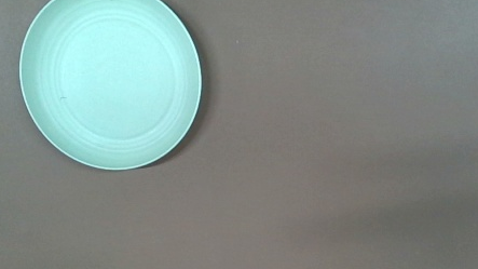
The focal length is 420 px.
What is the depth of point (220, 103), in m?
0.54
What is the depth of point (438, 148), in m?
0.55
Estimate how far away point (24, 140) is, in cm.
56.0
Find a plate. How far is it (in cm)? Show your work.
Pixel: (111, 74)
Opposite edges: (19, 75), (201, 75)
Size in pixels = 201 - 19 = 182 px
Real size ≈ 22.6 cm
Depth = focal length · real size / size in pixels = 420 · 22.6 / 182 = 52.2 cm
